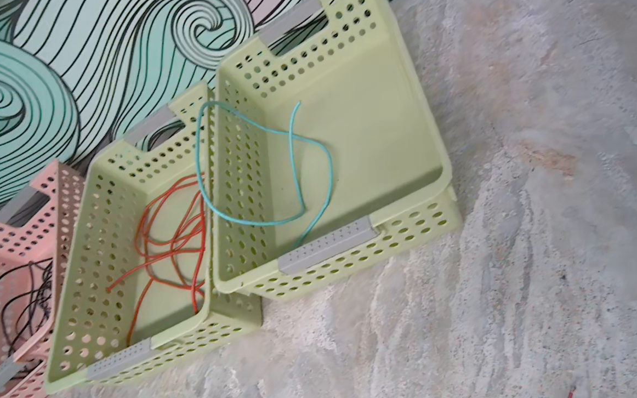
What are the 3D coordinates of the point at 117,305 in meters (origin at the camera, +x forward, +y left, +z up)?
(0.476, 0.244, -0.125)

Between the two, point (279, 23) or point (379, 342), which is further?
point (279, 23)

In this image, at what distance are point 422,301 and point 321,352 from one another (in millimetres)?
101

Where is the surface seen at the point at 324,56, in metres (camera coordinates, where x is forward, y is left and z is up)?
(0.477, -0.011, 0.164)

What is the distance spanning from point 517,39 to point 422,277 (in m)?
0.245

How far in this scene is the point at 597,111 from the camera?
0.946 ft

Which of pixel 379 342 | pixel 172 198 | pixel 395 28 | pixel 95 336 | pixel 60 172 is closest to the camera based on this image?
pixel 379 342

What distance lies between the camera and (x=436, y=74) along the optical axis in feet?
1.301

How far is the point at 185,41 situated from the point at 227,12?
0.235 ft

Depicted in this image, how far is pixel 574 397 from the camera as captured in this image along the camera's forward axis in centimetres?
21.5

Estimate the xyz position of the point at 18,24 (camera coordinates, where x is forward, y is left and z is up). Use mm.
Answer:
(513, 360, 195)

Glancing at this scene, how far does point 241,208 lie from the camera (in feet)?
1.267

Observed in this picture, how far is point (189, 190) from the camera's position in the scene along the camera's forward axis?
1.767 ft

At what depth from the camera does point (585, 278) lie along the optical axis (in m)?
0.241

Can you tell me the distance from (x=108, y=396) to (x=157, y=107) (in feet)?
1.267

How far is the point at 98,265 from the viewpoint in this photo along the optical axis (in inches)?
18.97

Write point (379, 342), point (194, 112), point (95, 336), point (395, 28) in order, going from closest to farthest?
point (379, 342)
point (395, 28)
point (95, 336)
point (194, 112)

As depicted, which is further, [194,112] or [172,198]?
[172,198]

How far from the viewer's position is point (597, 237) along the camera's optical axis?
248 millimetres

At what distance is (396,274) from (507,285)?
0.092 m

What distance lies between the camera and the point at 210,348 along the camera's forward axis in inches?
15.31

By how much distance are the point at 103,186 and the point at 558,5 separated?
578 millimetres

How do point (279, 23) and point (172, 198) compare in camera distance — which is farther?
point (172, 198)
